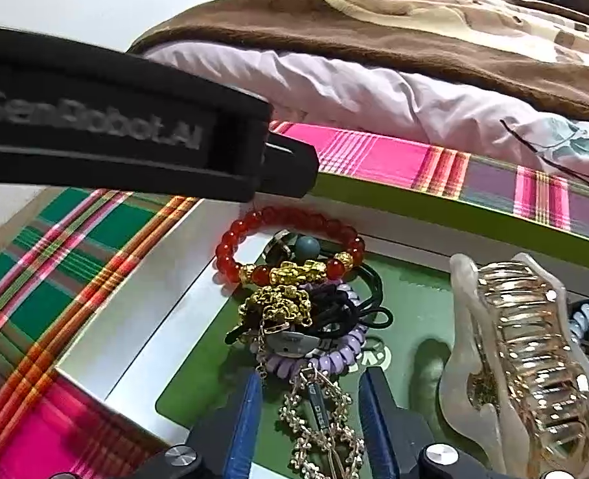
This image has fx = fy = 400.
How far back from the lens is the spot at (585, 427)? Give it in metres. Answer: 0.082
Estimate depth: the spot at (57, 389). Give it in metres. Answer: 0.157
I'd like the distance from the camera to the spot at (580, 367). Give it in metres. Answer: 0.094
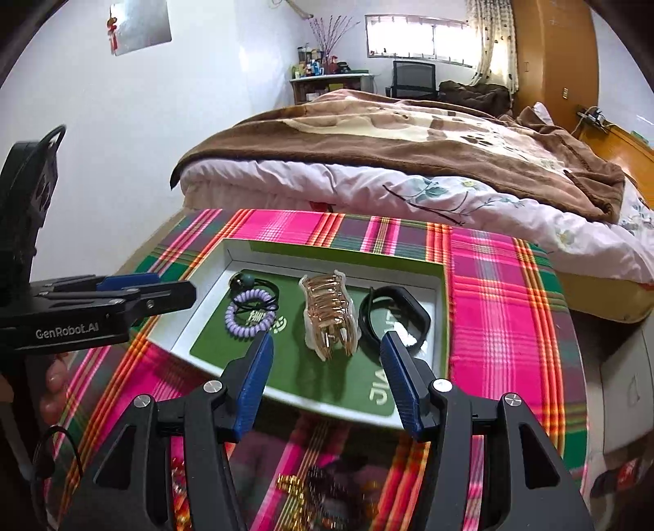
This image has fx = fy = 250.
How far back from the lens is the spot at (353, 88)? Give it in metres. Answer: 1.924
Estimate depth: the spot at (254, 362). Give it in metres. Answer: 0.092
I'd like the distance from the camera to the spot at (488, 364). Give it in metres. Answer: 0.172
